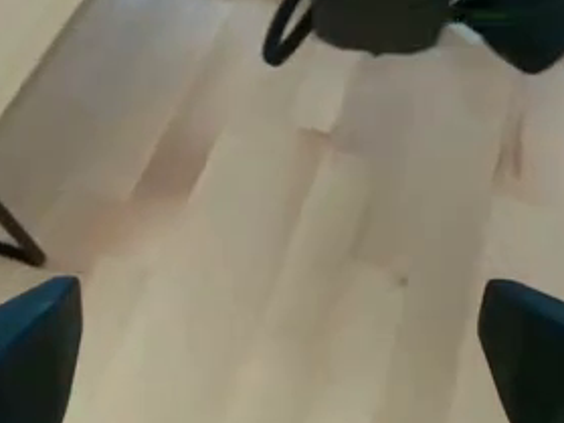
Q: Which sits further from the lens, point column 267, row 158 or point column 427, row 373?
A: Point column 267, row 158
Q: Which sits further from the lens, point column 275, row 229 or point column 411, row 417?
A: Point column 275, row 229
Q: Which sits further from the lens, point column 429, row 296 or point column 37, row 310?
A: Point column 429, row 296
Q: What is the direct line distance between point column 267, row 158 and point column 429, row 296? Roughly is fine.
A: 177 millimetres
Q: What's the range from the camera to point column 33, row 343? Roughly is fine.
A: 86 millimetres
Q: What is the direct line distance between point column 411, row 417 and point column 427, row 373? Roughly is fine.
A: 34 millimetres
